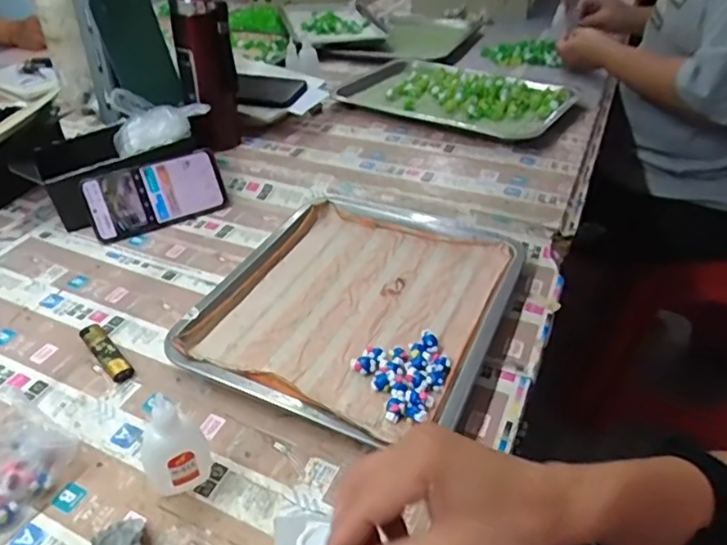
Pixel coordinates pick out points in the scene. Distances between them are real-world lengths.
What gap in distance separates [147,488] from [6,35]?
3.648 feet

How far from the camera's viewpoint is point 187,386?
1.591ft

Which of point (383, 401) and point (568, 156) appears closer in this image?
point (383, 401)

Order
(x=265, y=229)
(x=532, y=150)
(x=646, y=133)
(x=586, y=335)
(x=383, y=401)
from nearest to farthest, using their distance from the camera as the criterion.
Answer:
1. (x=383, y=401)
2. (x=265, y=229)
3. (x=532, y=150)
4. (x=646, y=133)
5. (x=586, y=335)

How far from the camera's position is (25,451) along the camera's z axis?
0.40 metres

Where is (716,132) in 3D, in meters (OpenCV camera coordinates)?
(0.474, -0.189, 0.813)

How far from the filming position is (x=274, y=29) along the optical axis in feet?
3.75

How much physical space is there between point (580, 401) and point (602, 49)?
0.90 meters

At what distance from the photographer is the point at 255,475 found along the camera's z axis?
0.42 meters

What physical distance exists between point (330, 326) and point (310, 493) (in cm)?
17.6

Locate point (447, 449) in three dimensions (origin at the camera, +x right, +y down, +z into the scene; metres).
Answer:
(0.042, 0.089, 0.294)

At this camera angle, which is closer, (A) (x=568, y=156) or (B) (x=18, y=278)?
(B) (x=18, y=278)

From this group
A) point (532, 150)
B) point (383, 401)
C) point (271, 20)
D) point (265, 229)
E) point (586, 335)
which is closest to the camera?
point (383, 401)

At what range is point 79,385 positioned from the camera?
0.48m

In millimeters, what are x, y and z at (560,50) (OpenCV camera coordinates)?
(298, -339, 902)

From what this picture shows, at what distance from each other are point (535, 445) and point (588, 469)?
0.93 meters

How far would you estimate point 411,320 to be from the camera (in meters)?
0.55

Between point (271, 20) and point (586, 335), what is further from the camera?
point (586, 335)

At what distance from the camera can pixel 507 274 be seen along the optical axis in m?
0.59

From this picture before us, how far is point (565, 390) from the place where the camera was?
144.6 cm

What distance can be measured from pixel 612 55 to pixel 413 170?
33.6cm

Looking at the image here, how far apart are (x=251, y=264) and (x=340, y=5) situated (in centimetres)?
77.3

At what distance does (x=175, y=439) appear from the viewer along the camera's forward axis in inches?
15.08
